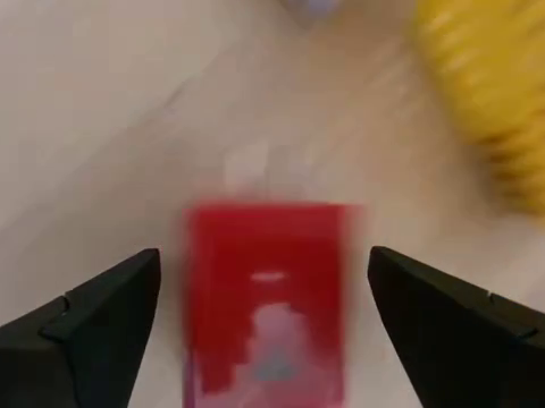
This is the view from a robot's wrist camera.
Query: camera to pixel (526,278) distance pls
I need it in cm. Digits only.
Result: 15.2
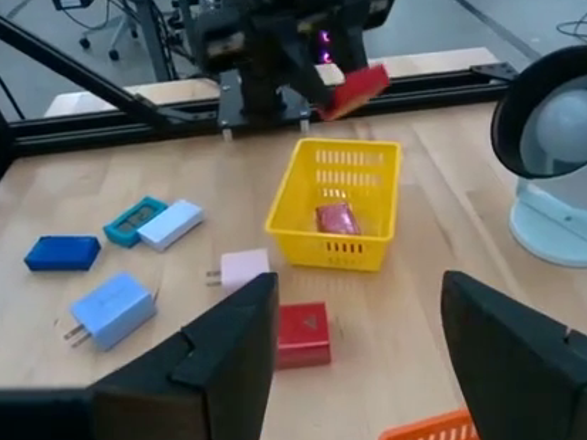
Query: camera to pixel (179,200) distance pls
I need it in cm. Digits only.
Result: 51.9
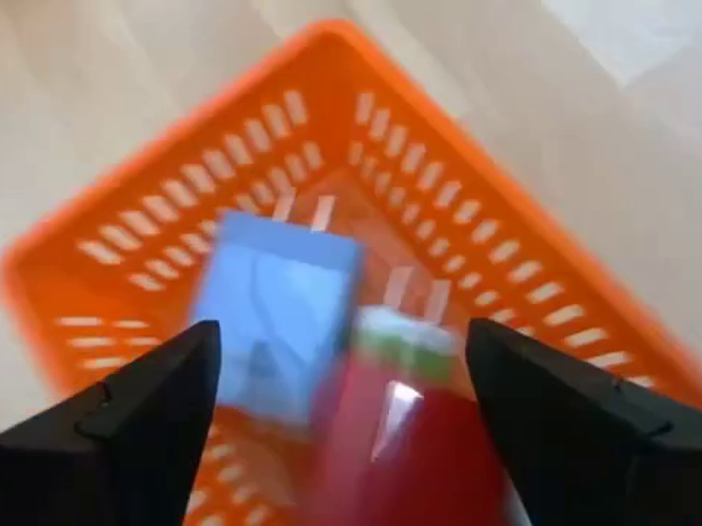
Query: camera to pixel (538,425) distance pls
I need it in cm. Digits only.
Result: 8.3
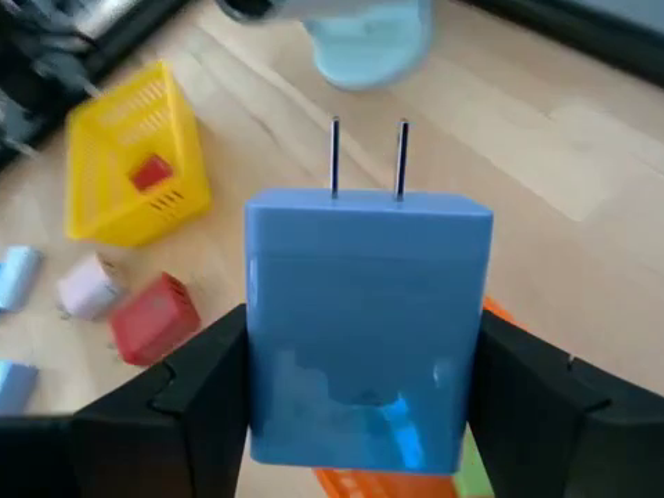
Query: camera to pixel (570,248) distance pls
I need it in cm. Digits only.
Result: 26.0
